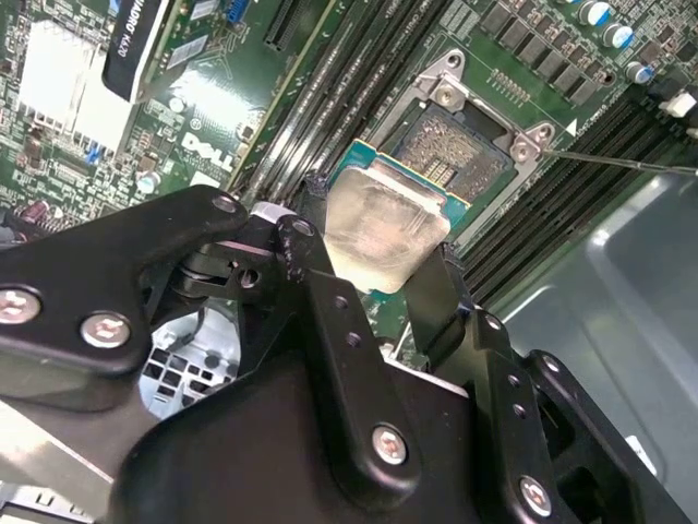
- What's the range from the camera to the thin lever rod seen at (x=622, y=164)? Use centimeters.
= 20.3
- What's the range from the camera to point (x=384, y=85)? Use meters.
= 0.190
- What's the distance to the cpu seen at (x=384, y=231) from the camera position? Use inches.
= 5.8
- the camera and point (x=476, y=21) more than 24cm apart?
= no
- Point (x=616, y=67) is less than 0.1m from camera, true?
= no
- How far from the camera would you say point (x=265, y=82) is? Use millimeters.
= 191
